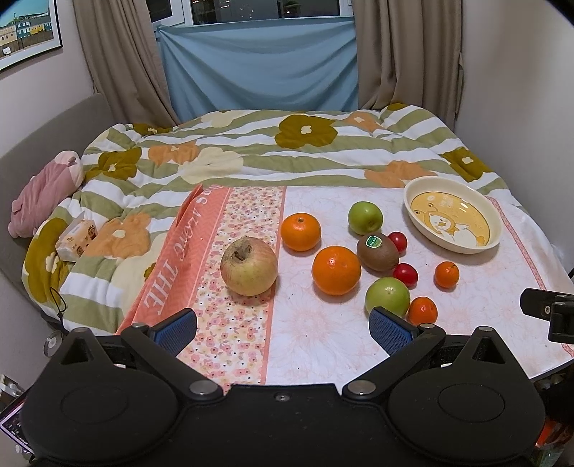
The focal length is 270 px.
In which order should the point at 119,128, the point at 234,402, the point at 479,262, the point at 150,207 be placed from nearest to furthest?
1. the point at 234,402
2. the point at 479,262
3. the point at 150,207
4. the point at 119,128

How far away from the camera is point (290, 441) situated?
4.4 cm

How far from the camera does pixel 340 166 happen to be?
0.888 metres

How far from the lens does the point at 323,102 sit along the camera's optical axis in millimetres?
1459

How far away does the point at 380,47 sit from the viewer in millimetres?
995

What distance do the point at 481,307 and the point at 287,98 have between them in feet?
5.057

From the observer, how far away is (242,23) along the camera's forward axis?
1.102 meters

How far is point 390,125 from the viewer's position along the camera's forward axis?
115.3 centimetres

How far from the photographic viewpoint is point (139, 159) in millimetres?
967

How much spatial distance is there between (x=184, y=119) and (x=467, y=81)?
1766 mm

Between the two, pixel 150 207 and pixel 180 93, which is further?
pixel 180 93

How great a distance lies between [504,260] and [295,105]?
4.857ft

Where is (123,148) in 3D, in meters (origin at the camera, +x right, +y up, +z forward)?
(-0.775, 0.491, 1.068)

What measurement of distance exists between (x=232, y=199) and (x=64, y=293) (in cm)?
58.6

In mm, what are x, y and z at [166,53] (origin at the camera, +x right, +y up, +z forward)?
(-703, 1188, 1184)

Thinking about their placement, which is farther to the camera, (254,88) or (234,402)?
(254,88)

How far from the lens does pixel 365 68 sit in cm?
113.3

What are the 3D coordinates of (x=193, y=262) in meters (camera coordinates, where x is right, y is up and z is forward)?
(-0.137, -0.019, 0.397)

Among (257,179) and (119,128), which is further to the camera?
(119,128)

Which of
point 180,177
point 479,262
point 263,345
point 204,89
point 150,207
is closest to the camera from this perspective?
point 263,345

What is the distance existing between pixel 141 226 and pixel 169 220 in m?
0.100

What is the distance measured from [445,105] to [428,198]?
1268mm

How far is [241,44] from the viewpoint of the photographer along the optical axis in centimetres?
119.9
